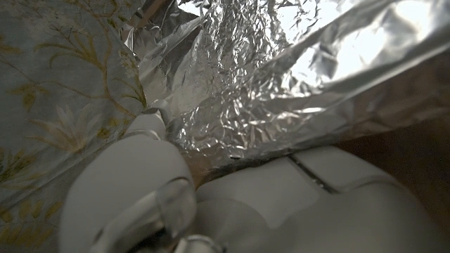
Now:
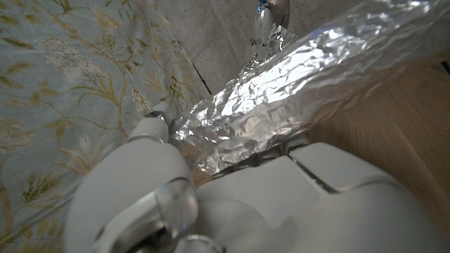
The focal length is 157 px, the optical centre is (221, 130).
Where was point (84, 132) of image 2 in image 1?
[62, 100]
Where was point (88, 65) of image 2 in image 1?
[58, 16]
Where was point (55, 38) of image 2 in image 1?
out of view
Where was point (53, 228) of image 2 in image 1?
[38, 209]
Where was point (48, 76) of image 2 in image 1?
[2, 28]
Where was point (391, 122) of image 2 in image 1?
out of view
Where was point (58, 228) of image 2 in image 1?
[43, 209]
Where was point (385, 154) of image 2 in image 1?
out of view
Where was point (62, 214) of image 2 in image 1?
[46, 195]
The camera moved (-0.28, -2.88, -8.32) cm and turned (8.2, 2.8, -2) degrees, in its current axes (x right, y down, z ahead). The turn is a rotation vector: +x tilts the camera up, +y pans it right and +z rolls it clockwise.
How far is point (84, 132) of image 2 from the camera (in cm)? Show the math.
Match in image 1: (62, 100)
Lens distortion: small
Without the rotation = (62, 100) rotated by (-8.2, -2.8, 2) degrees = (50, 116)
Shift in x = 50 - 84 = -34 px
Pixels from centre = 50 - 221 = -171 px
Depth = (focal length * move right - pixels from centre * move ahead) / shift = (157 * (-0.28) - (-171) * (-8.32)) / (-34) = (-43.96 - 1422.72) / (-34) = -1466.68 / (-34) = 43.1 cm
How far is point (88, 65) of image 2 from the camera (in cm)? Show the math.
Match in image 1: (58, 16)
Lens distortion: small, but non-square pixels can throw off triangulation
Estimated depth ≈ 48.0 cm
